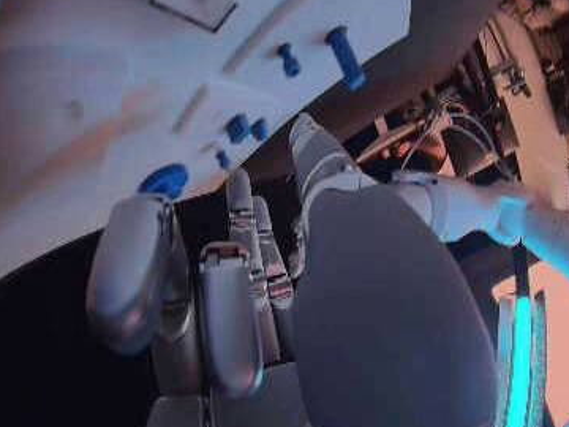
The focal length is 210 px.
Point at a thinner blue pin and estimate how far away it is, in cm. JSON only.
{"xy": [354, 76], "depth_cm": 15.2}
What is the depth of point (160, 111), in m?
0.126
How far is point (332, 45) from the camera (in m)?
0.152
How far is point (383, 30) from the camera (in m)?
0.184
